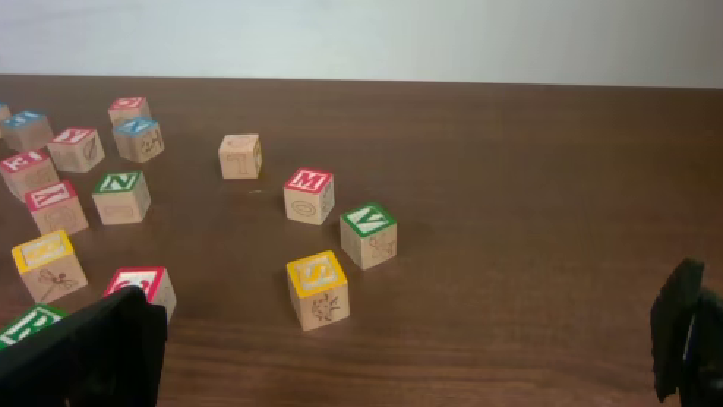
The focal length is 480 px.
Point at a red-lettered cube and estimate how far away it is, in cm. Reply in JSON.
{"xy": [76, 151], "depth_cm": 42.3}
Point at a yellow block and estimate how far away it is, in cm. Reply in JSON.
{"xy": [38, 252], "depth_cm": 30.3}
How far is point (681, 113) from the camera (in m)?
0.56
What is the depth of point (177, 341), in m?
0.28
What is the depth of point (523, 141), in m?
0.49
